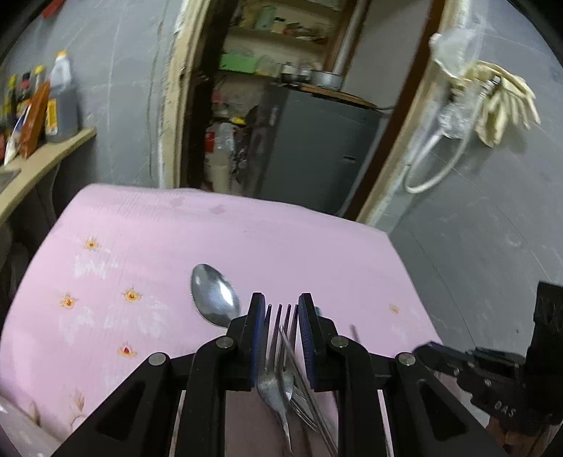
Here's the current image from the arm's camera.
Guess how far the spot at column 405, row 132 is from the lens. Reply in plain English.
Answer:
Estimated at 59.9 cm.
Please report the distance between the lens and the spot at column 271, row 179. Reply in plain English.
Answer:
The camera is 101.9 cm from the spot at column 271, row 179.
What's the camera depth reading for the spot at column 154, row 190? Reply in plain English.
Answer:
Maybe 24.4 cm.
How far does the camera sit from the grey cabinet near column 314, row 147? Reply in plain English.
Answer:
Roughly 94.6 cm from the viewpoint.
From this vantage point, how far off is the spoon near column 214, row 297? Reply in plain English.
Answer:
The camera is 16.1 cm from the spoon near column 214, row 297.
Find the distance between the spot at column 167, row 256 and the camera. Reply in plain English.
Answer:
Close to 18.5 cm.
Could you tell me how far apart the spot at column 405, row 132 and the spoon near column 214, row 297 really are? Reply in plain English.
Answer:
Straight line: 73.5 cm.
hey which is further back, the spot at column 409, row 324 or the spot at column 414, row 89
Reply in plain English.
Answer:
The spot at column 414, row 89 is further.
